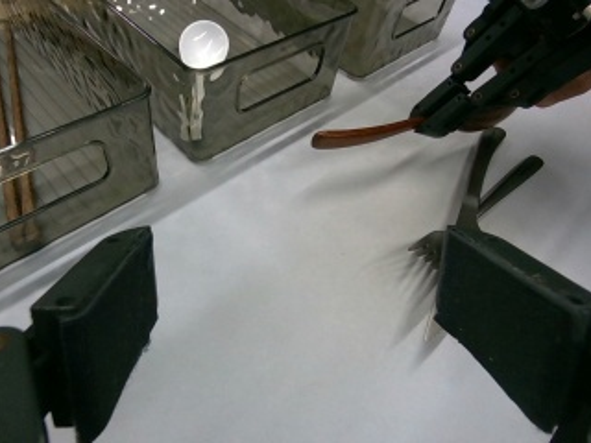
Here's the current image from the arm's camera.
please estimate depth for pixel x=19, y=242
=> That's 209mm.
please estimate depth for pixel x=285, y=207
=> That's 276mm.
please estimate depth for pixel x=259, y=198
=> That's 276mm.
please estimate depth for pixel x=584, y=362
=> That's 68mm.
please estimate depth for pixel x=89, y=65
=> That's 255mm.
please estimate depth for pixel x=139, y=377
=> That's 195mm.
